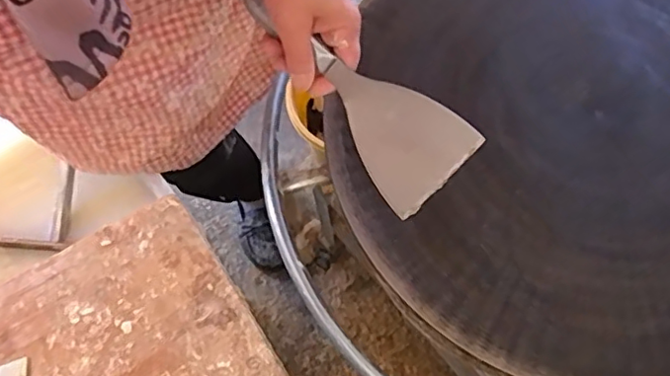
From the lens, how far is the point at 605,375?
47.0 cm

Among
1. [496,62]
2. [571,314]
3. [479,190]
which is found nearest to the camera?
[571,314]

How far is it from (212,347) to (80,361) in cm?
11.5

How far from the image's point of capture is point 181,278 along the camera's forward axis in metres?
0.559

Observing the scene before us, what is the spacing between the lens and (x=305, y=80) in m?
0.459

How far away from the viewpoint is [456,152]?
43.0cm

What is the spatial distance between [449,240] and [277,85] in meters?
0.272

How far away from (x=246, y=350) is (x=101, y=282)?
0.510 ft

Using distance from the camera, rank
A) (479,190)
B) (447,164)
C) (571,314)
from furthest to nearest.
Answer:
1. (479,190)
2. (571,314)
3. (447,164)

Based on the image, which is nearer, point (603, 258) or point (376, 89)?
point (376, 89)

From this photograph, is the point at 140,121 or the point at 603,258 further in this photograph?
the point at 140,121

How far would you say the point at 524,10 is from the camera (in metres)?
0.650

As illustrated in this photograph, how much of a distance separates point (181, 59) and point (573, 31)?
438mm

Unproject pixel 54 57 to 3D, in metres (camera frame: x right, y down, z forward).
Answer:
(-0.093, -0.044, 0.204)

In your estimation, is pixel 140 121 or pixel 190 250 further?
pixel 140 121

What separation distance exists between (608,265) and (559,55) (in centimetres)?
25.0

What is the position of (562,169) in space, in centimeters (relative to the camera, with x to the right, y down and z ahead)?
(24.0, -2.0, 56.6)

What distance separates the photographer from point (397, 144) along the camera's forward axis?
45.3cm

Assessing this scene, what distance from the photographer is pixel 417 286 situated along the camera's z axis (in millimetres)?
519

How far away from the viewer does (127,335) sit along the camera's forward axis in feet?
1.778

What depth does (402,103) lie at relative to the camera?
44.3 centimetres

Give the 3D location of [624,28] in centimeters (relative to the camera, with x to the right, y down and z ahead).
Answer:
(34.3, -19.0, 62.8)

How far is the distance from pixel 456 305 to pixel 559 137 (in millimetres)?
220
